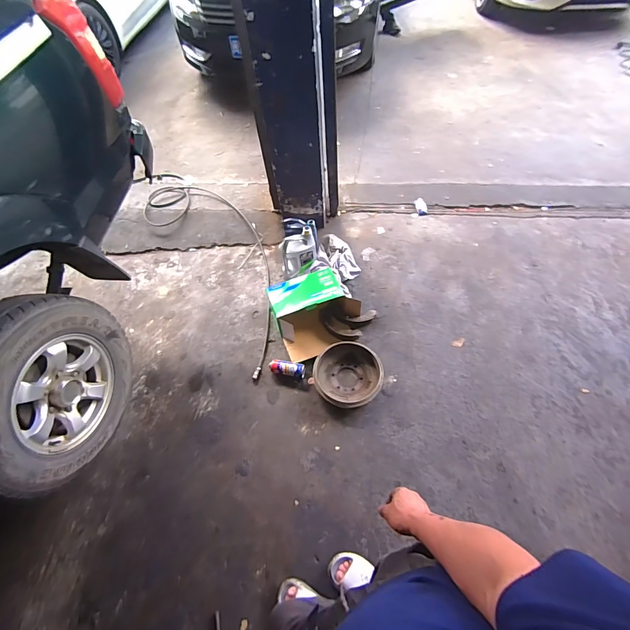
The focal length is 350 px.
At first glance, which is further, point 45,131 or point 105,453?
point 105,453

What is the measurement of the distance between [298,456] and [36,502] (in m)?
1.132

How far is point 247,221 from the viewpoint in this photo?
2388mm

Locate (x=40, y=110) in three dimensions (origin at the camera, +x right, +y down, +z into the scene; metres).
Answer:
(-1.105, -0.825, 1.394)

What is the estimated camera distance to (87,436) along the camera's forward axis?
1355mm

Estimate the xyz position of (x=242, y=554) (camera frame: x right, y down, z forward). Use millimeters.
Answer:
(-286, 946, 1367)

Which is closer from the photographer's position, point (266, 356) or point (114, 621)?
point (114, 621)

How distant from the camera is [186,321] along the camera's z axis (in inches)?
78.74

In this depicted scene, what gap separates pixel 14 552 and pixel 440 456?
1839 mm

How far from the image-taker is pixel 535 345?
1.787m

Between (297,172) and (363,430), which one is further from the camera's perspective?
(297,172)

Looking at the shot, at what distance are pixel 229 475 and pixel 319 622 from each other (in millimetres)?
944

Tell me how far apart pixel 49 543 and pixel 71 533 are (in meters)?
0.143

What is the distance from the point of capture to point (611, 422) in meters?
1.595

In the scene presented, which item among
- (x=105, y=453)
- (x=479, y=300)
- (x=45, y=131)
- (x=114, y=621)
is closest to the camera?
(x=114, y=621)

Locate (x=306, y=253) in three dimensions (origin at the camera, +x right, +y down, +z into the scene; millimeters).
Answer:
(-47, -357, 1992)

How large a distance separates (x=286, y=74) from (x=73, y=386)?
1591 millimetres

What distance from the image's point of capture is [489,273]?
2155 millimetres

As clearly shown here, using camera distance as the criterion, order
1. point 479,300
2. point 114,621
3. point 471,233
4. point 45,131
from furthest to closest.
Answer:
point 471,233 → point 479,300 → point 45,131 → point 114,621

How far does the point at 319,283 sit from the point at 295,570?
4.111 ft

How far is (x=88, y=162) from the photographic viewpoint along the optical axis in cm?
168.5

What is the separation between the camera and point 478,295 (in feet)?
6.670

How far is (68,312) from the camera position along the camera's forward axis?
3.975ft
